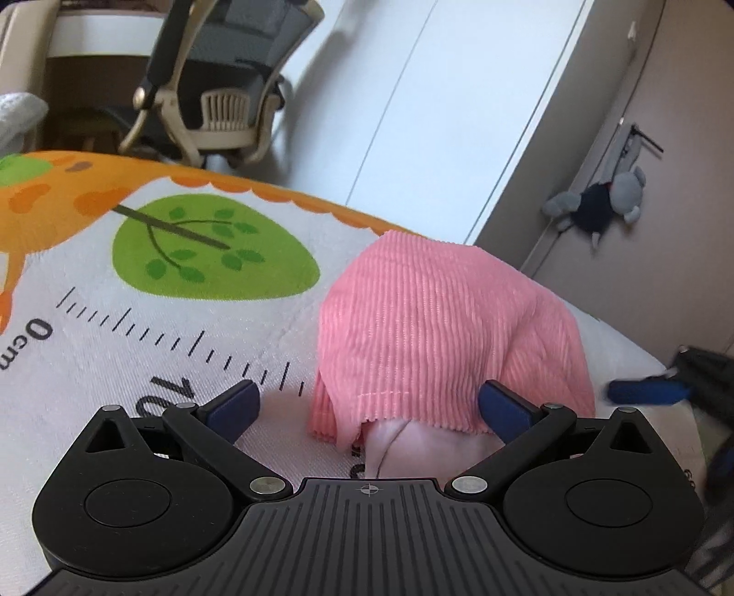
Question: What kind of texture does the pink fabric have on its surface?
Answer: Fine ribbed lines

Question: Is the office chair at (220, 91) set back farther from the camera than the printed mat at (138, 348)?
Answer: Yes

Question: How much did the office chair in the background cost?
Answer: Can't tell from the photo

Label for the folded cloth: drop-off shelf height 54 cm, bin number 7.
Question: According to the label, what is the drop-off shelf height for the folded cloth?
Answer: The drop-off shelf height is 54 cm.

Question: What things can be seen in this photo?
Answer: Pink folded fabric, printed mat, office chair, white cabinet, hanging plush toy, black gripper

Question: camera to the hanging grey plush toy at (601, 209) distance pls
(Unit: meters) Digits only.
Answer: 0.847

